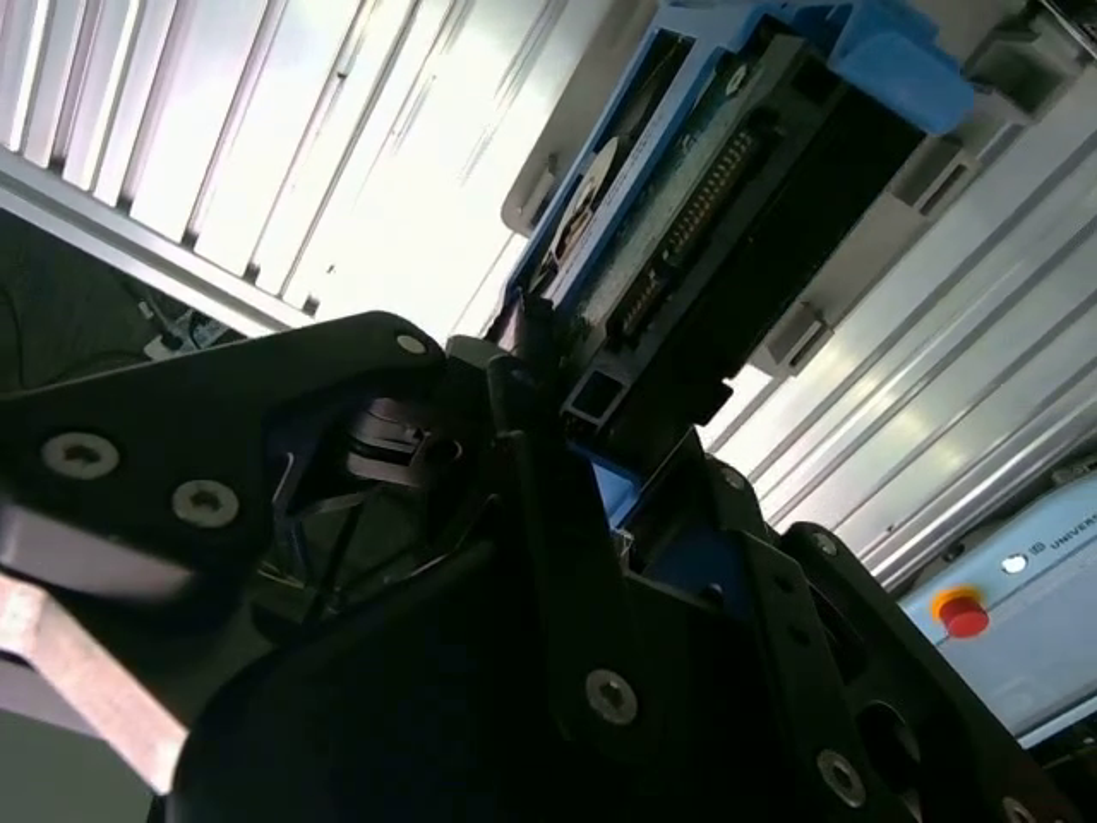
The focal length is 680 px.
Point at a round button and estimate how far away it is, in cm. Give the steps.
Location: (965, 618)
Opposite edges: (949, 599), (976, 635)
Apparent span = sqrt((976 - 949)^2 + (635 - 599)^2) = 45 px
Real span: about 3.1 cm
Distance = focal length * real span / apparent span = 680 * 3.1 / 45 = 46.8 cm
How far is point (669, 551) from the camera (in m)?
0.120
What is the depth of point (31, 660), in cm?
6.6
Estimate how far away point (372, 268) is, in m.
0.418
